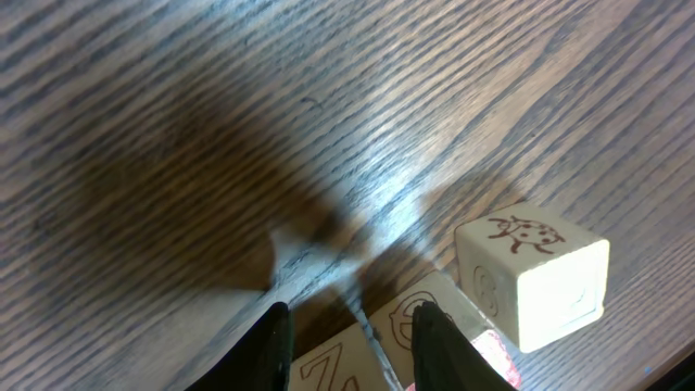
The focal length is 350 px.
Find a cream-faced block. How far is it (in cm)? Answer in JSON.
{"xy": [532, 256], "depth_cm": 9.4}
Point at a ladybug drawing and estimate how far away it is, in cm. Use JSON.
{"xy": [532, 232], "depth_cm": 10.3}
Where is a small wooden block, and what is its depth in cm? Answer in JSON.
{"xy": [436, 289], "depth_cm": 11.5}
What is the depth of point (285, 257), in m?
0.10
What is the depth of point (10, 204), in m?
0.08
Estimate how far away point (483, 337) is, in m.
0.10
